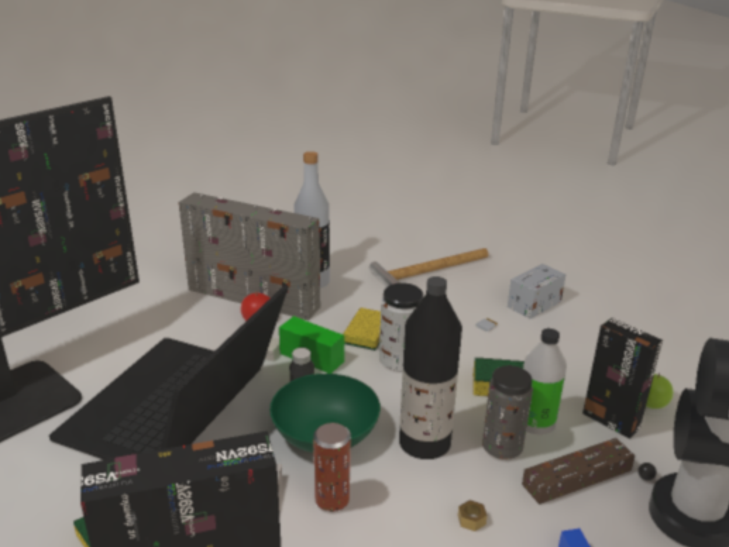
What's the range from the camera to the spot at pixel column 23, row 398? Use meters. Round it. Approximately 1.4 m.
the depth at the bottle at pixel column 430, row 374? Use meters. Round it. 1.2 m from the camera.
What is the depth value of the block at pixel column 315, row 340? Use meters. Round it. 1.4 m, roughly.
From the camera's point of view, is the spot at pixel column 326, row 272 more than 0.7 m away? Yes.
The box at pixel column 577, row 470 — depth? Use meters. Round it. Close to 1.2 m.
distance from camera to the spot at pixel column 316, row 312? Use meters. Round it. It's 1.7 m away.
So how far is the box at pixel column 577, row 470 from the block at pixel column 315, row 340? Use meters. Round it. Straight line: 0.5 m.
